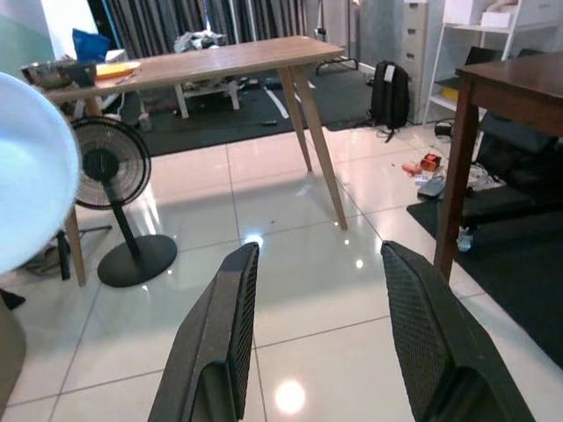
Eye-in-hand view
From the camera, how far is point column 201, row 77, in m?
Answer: 1.035 meters
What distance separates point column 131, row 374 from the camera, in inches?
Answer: 38.5 inches
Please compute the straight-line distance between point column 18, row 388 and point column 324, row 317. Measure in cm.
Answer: 88.0 centimeters
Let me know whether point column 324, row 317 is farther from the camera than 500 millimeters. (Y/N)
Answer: Y
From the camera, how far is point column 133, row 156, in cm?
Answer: 119.5 centimeters
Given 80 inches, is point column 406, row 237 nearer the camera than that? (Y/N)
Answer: Y
